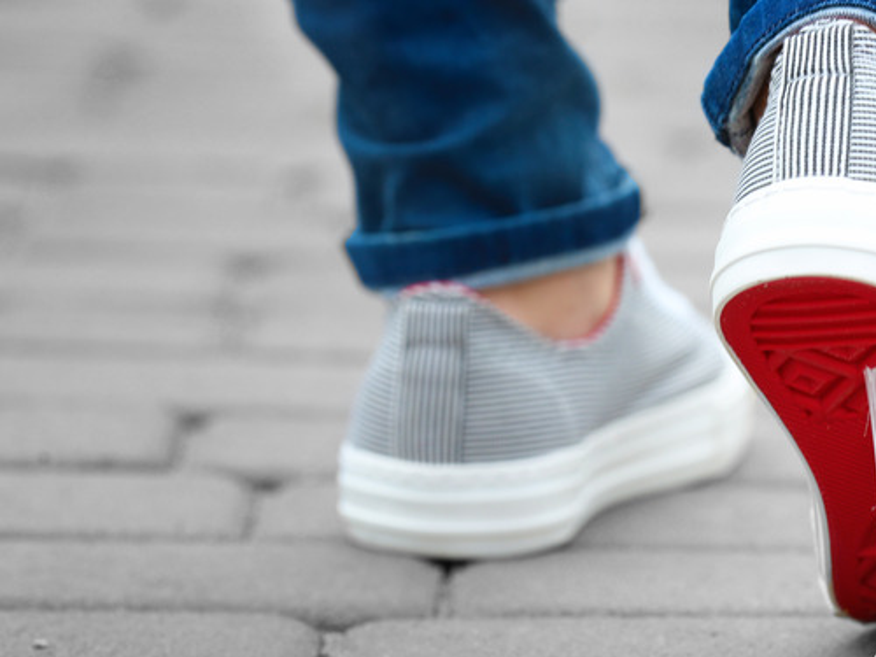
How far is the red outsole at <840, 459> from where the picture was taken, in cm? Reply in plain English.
The range from the camera to the red outsole at <840, 459> is 72.6 cm.
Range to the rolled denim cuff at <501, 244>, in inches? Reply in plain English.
The distance between the lens and the rolled denim cuff at <501, 244> is 35.0 in.
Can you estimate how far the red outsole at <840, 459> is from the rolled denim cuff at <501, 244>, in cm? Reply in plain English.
The distance of the rolled denim cuff at <501, 244> from the red outsole at <840, 459> is about 21.2 cm.
